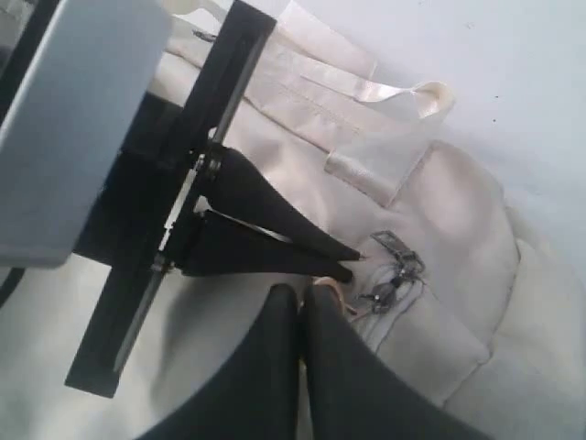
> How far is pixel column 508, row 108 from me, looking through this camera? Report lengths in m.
0.388 m
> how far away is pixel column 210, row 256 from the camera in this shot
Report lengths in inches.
7.0 in
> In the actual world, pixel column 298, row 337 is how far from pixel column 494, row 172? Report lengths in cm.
32.0 cm
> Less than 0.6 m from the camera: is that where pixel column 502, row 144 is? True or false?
True
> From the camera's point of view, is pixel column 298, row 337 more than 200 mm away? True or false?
False
